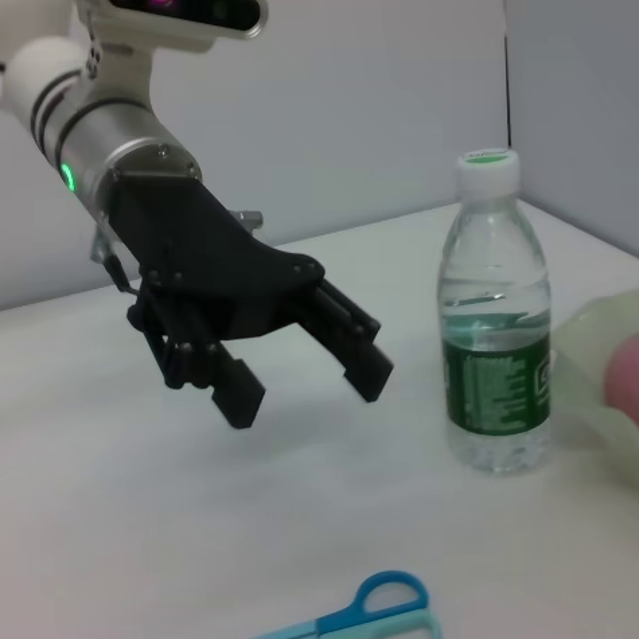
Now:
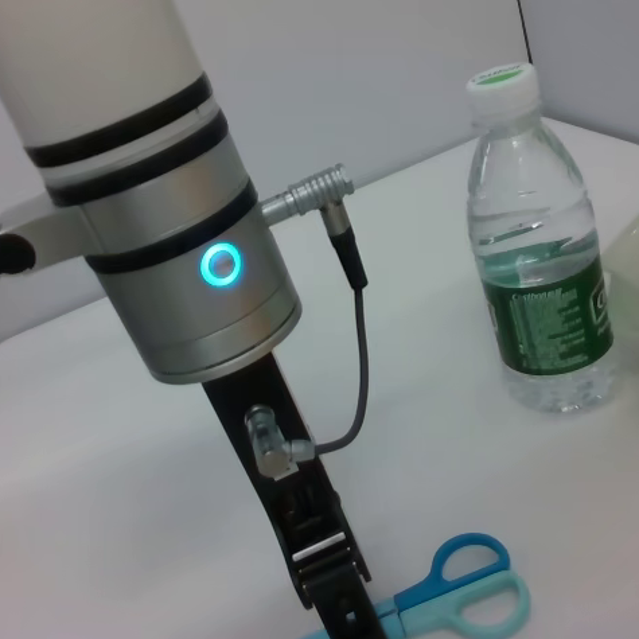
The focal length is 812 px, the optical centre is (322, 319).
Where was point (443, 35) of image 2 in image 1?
[436, 106]
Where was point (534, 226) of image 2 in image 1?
[496, 297]
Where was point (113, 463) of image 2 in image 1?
[60, 457]
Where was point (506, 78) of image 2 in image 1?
[492, 161]
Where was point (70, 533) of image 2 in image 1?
[8, 518]
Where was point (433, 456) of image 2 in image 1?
[371, 495]
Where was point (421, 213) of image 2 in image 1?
[391, 267]
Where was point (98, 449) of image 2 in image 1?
[47, 442]
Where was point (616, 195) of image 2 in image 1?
[573, 282]
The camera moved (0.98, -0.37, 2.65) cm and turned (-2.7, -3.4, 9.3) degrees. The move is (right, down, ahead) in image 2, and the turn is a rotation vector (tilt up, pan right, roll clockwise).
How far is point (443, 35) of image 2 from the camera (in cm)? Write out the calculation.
Match in image 1: (436, 106)
Lens distortion: small
With the camera's turn undone = (436, 106) rotated by (2.7, 3.4, -9.3) degrees = (447, 43)
Disparity in y = 43 − 35 = 8 px, too small to triangulate
Depth ≈ 79.4 cm
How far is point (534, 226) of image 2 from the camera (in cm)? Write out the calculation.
Match in image 1: (496, 297)
Lens distortion: small
With the camera's turn undone = (496, 297) rotated by (2.7, 3.4, -9.3) degrees = (538, 226)
Disparity in x = 538 − 534 = 4 px, too small to triangulate
Depth ≈ 38.4 cm
